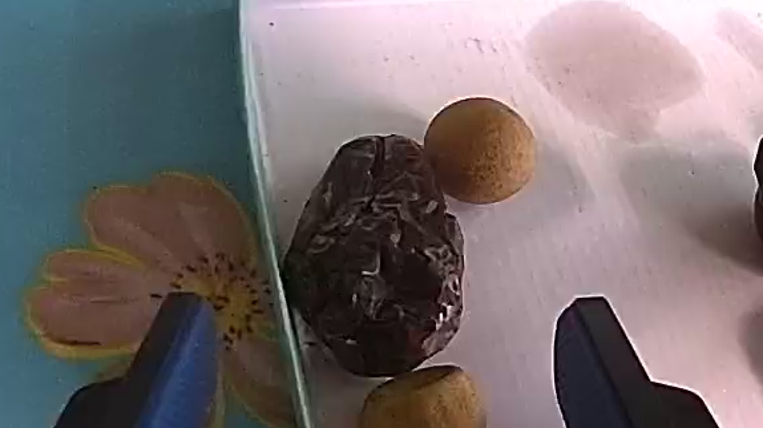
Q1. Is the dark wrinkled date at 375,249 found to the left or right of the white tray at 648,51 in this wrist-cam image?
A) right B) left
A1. B) left

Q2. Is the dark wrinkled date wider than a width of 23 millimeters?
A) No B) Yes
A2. B) Yes

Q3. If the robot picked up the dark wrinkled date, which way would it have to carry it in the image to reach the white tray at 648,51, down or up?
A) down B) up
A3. B) up

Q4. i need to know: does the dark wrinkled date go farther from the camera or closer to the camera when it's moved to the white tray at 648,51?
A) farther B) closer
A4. A) farther

